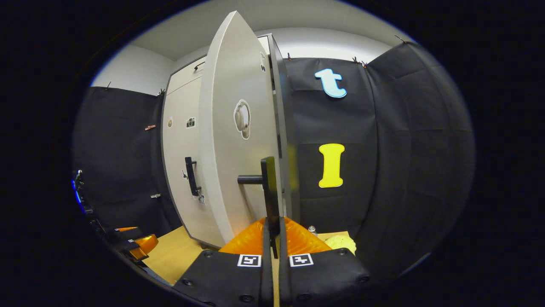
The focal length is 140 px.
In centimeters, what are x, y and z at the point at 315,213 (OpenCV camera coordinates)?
(26.1, 39.5, 74.7)

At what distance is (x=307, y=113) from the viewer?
2.414 feet

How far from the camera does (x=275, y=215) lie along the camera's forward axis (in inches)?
4.66

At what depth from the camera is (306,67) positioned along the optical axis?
0.739 m

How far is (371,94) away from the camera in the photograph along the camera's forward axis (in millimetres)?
688

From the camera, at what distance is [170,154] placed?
40.3cm

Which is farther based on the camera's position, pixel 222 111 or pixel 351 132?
pixel 351 132

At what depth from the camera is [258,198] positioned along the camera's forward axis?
0.586 ft

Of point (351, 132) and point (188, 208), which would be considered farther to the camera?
point (351, 132)

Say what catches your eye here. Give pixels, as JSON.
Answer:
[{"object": "bottle cap", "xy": [312, 229]}]

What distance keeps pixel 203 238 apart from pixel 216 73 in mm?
656

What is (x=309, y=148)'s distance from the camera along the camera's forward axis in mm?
731

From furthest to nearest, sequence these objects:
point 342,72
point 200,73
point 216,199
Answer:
1. point 342,72
2. point 200,73
3. point 216,199

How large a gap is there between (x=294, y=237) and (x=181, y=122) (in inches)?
18.87

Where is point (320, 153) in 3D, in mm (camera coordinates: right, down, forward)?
(263, -23, 731)

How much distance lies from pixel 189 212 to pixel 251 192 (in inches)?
17.67

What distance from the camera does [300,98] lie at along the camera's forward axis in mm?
740

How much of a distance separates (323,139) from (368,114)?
40.4 cm
